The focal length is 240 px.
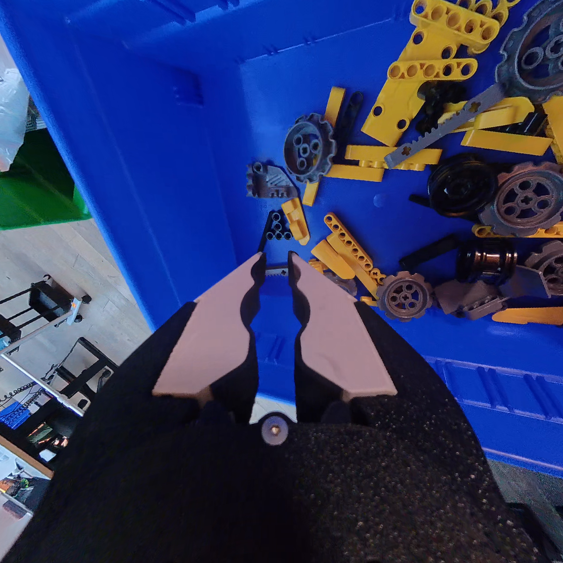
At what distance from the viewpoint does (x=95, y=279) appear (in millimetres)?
1576

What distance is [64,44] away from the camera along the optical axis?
10.5 cm

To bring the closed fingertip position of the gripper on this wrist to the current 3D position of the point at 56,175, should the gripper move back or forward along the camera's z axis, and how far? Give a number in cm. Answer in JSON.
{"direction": "forward", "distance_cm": 5.2}

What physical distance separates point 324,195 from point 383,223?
1.90 inches

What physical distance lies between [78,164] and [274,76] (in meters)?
0.126

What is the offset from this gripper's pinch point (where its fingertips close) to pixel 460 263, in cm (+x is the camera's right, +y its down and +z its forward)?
(12.0, 0.2, 0.5)

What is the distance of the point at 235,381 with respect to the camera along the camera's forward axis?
6.8cm

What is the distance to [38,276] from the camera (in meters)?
1.804

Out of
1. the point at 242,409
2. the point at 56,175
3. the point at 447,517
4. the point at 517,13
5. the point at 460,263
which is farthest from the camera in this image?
the point at 56,175

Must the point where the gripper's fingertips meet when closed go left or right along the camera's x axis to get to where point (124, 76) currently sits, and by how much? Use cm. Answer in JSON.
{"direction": "left", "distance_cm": 8.5}

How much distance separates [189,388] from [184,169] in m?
0.158

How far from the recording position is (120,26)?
110mm

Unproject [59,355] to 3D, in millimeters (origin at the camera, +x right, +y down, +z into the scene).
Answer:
(-2346, 787, 2502)

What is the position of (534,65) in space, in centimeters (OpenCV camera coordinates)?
(11.5, -9.8, 10.7)

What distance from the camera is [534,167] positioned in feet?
0.416

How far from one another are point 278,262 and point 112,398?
0.566 ft

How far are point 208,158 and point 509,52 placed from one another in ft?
0.596

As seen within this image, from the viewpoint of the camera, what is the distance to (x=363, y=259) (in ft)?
0.615

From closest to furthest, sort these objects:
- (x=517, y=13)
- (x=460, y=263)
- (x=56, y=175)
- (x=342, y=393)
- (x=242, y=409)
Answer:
(x=342, y=393) → (x=242, y=409) → (x=517, y=13) → (x=460, y=263) → (x=56, y=175)

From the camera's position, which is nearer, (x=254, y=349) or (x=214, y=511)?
(x=214, y=511)

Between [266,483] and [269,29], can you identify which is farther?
[269,29]

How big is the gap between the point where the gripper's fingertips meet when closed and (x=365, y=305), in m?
0.071

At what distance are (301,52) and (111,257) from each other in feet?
5.331

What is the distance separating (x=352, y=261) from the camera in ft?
0.622

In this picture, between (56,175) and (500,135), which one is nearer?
(500,135)

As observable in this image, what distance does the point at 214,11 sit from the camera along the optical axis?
106mm

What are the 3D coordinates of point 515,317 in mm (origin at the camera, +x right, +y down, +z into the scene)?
(168, 26, 169)
